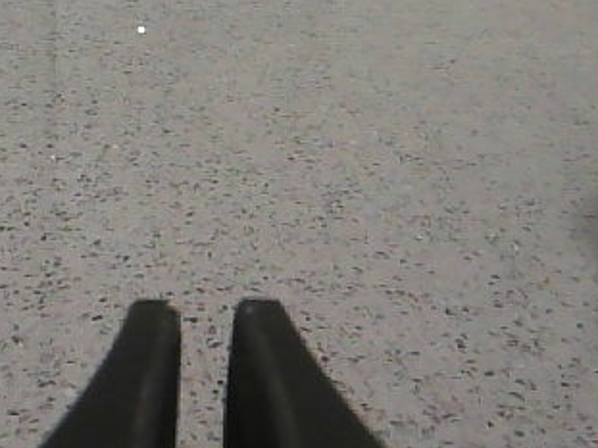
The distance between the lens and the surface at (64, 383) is 233 mm.
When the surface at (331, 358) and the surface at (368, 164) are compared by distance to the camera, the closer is the surface at (331, 358).
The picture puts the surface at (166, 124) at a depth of 362 mm.
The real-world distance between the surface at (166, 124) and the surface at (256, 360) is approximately 273 mm.
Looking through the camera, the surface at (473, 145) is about 385 mm away.
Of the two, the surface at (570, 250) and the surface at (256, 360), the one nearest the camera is the surface at (256, 360).
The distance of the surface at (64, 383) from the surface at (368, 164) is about 161 mm.
